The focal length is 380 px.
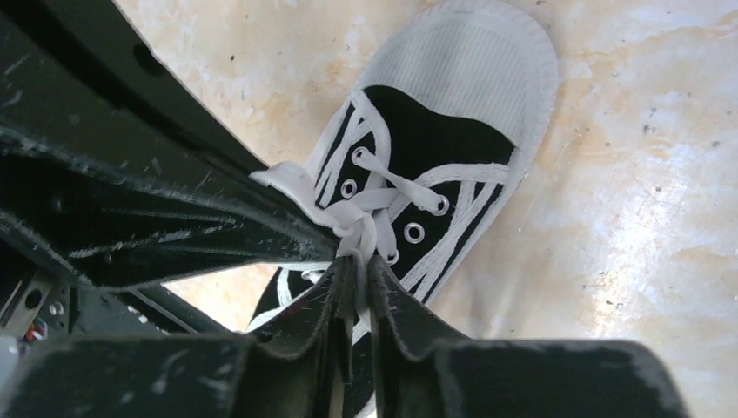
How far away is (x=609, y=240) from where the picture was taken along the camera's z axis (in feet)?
0.573

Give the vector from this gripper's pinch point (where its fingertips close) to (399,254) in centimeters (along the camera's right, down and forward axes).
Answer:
(1.7, -0.2, 1.0)

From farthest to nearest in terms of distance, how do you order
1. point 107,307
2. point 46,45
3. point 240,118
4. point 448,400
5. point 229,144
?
point 107,307, point 240,118, point 229,144, point 46,45, point 448,400

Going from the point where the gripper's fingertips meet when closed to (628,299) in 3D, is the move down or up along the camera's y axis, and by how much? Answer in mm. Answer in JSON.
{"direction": "down", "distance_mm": 21}

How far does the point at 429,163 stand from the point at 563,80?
3.04 inches

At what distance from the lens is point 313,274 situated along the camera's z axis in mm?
167

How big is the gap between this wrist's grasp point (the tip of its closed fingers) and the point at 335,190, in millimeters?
41

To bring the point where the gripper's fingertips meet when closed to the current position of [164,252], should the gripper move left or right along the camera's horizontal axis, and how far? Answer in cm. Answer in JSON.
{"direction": "left", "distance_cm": 6.7}

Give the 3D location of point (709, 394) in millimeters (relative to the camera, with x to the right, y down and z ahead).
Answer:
(153, 82, 168)

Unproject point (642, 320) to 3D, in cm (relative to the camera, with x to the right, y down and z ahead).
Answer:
(12.8, 5.1, 17.4)

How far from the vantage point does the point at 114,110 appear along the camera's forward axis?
0.086 m

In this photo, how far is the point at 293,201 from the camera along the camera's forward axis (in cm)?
12.6

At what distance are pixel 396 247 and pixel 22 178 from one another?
0.120 meters

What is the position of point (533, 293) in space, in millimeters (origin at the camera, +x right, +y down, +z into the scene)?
(85, 42, 193)

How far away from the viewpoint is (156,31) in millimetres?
277

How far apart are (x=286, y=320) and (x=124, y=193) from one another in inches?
2.49

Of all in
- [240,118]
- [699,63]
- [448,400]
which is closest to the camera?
[448,400]

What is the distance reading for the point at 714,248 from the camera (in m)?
0.158

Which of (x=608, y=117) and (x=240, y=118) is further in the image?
(x=240, y=118)

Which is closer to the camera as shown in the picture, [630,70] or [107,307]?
[630,70]

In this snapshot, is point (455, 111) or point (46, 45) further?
point (455, 111)

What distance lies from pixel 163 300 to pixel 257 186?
27.7 cm

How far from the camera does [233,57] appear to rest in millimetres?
250

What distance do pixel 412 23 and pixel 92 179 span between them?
132mm

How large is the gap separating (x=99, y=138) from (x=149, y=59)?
1.12 inches

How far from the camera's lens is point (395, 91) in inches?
6.43

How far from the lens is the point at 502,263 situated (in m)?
0.197
